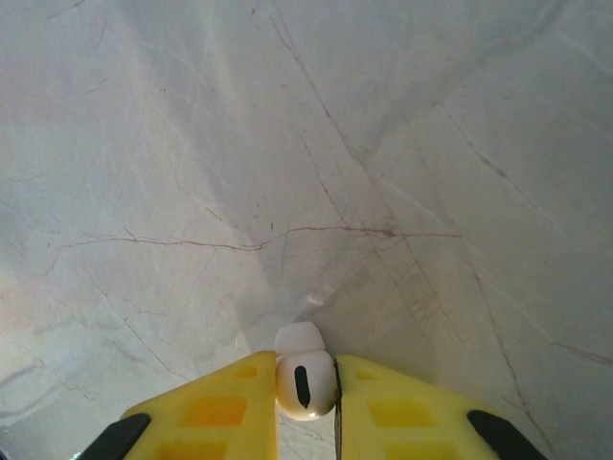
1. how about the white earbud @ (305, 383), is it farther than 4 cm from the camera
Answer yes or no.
yes
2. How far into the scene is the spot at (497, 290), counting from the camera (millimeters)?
69
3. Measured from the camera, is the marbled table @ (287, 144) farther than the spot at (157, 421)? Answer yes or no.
yes
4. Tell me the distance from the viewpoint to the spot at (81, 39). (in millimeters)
127
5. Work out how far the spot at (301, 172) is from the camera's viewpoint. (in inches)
3.5
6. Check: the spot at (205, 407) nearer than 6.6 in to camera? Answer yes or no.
yes
